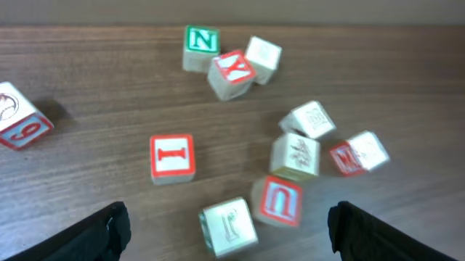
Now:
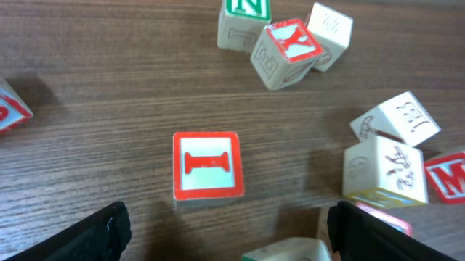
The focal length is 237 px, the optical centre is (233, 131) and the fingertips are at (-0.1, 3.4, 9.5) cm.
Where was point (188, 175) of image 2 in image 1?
[160, 162]
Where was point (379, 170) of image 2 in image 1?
[287, 156]
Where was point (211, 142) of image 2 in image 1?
[175, 141]
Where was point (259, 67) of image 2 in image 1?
[213, 84]
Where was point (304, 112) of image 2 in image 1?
[246, 116]
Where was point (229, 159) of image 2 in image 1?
[186, 152]
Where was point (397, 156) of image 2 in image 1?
[299, 146]
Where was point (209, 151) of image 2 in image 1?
[173, 147]
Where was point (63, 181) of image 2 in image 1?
[79, 170]
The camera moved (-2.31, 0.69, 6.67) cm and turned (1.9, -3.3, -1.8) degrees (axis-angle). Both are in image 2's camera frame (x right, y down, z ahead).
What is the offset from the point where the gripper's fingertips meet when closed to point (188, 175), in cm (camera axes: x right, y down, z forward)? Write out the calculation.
Match in image 1: (160, 162)
Lens distortion: small
With the camera's turn undone = (160, 162) rotated by (-1.9, 3.3, 1.8) degrees = (173, 167)
Disparity in x = 173 − 188 = -15 px
Pixels from centre = 173 − 233 = -60 px
Depth = (focal length × move right − pixels from centre × move ahead) ÷ disparity = (237 × (-2.31) − (-60) × 6.67) ÷ (-15) = (-547.47 − (-400.2)) ÷ (-15) = -147.27 ÷ (-15) = 9.8 cm
Right of the camera = (x − centre x) × depth ÷ focal length = (188 − 233) × 9.8 ÷ 237 = -1.9 cm
Down from the camera = (y − centre y) × depth ÷ focal length = (175 − 131) × 9.8 ÷ 237 = 1.8 cm
Offset = (right, down, depth) − fingertips = (-1.9, 1.8, 9.8) − (-0.1, 3.4, 9.5) = (-1.8, -1.6, 0.3) cm
Between the fingers? maybe
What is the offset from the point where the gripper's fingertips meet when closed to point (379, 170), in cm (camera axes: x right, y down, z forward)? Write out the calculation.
Match in image 1: (287, 156)
Lens distortion: small
With the camera's turn undone = (287, 156) rotated by (-1.9, 3.3, 1.8) degrees = (301, 166)
Disparity in x = 301 − 379 = -78 px
Pixels from centre = 301 − 233 = 68 px
Depth = (focal length × move right − pixels from centre × move ahead) ÷ disparity = (237 × (-2.31) − 68 × 6.67) ÷ (-78) = (-547.47 − 453.56) ÷ (-78) = -1001.03 ÷ (-78) = 12.8 cm
Right of the camera = (x − centre x) × depth ÷ focal length = (379 − 233) × 12.8 ÷ 237 = 7.9 cm
Down from the camera = (y − centre y) × depth ÷ focal length = (170 − 131) × 12.8 ÷ 237 = 2.1 cm
Offset = (right, down, depth) − fingertips = (7.9, 2.1, 12.8) − (-0.1, 3.4, 9.5) = (8.0, -1.3, 3.3) cm
Between the fingers? no
